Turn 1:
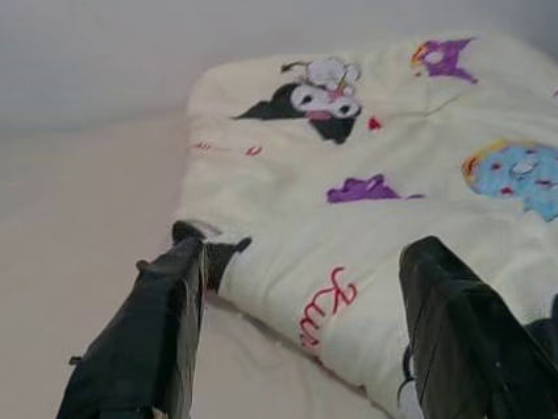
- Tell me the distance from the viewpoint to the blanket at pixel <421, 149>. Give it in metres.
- 0.734 m
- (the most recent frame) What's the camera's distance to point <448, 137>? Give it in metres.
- 0.752 m
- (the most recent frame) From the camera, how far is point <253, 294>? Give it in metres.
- 0.530 m
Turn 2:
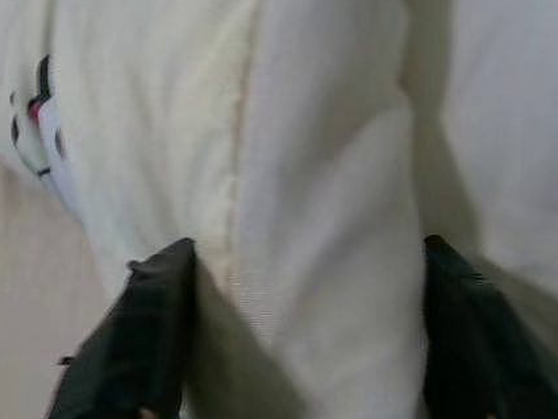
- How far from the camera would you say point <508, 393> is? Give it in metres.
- 0.071 m
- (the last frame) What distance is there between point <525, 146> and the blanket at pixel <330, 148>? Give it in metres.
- 0.040 m
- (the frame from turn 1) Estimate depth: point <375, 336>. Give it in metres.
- 0.444 m
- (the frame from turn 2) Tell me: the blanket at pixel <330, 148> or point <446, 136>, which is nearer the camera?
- The blanket at pixel <330, 148>
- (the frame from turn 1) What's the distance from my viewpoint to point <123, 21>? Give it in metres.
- 0.956 m
